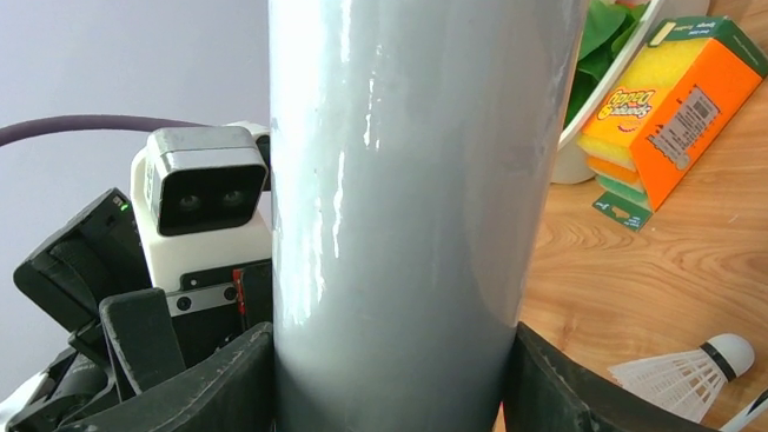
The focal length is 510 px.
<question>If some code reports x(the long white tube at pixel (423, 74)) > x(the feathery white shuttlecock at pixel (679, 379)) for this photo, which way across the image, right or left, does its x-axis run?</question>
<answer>left</answer>
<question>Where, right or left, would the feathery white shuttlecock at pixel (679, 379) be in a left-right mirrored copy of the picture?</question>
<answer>left</answer>
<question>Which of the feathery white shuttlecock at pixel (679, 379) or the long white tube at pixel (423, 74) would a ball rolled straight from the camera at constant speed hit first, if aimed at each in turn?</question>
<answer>the long white tube</answer>
